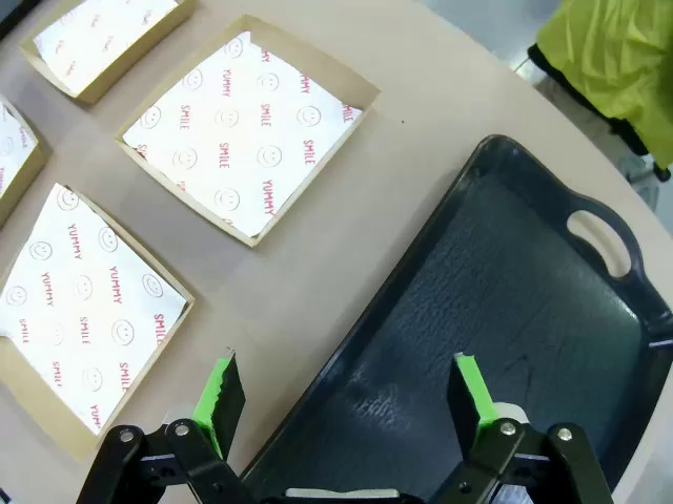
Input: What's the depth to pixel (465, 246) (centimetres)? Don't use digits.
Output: twenty-seven centimetres
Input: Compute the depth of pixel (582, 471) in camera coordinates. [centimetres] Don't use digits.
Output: seven centimetres
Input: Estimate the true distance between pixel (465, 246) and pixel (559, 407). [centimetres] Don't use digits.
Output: sixteen centimetres
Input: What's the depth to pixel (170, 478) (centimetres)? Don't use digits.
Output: nine centimetres
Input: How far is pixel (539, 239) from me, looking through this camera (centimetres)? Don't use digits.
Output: twenty-eight centimetres
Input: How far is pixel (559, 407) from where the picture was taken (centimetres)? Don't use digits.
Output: twenty-six centimetres
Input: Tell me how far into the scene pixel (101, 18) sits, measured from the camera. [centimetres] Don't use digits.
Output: twenty-seven centimetres
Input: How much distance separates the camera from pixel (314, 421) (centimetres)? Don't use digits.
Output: twenty-three centimetres
